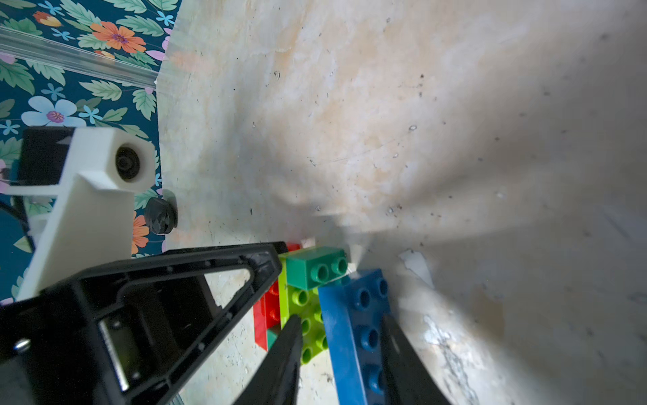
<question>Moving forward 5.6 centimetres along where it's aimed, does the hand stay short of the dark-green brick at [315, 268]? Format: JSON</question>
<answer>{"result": false}</answer>
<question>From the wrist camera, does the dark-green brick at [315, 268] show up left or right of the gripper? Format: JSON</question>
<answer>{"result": "left"}</answer>
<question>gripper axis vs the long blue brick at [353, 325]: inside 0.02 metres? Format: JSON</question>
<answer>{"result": true}</answer>
